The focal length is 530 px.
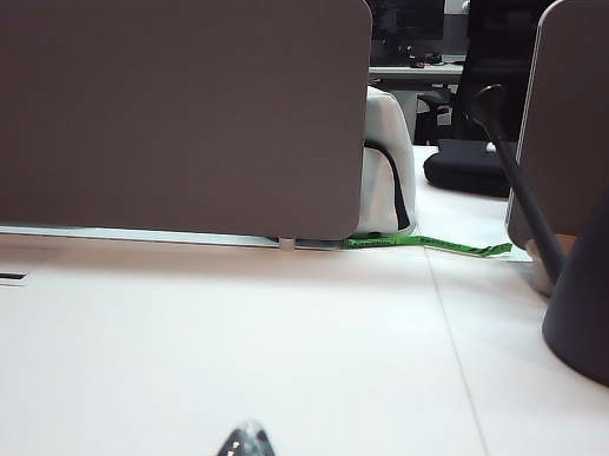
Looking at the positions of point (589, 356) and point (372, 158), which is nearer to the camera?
point (589, 356)

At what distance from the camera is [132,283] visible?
0.67 m

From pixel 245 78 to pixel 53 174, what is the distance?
1.007ft

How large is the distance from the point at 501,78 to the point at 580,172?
2.38 metres

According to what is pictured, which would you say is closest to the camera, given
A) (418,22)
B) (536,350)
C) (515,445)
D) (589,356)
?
(515,445)

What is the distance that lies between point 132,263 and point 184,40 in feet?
0.97

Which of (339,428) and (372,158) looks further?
(372,158)

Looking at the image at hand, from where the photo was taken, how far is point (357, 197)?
72.7 cm

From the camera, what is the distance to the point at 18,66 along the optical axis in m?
0.69

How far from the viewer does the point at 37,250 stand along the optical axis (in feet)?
2.46

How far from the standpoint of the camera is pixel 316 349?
543mm

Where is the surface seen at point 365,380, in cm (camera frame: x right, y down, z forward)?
(5.7, 14.1, 50.1)

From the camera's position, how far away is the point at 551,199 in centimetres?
70.6

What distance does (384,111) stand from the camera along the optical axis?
0.75m

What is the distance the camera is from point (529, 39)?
2.74 meters

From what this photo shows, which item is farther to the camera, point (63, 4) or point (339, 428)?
point (63, 4)

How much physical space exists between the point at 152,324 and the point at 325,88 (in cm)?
35.1

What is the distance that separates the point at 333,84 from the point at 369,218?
21.6cm

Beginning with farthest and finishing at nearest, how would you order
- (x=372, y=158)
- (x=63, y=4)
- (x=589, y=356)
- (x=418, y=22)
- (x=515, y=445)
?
1. (x=418, y=22)
2. (x=372, y=158)
3. (x=63, y=4)
4. (x=589, y=356)
5. (x=515, y=445)

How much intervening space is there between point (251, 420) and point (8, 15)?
576 mm

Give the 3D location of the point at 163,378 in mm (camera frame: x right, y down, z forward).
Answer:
(-130, 139, 495)

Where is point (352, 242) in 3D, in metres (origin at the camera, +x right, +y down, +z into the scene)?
(0.071, 0.021, 0.785)

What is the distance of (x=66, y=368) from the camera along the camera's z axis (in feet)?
1.66
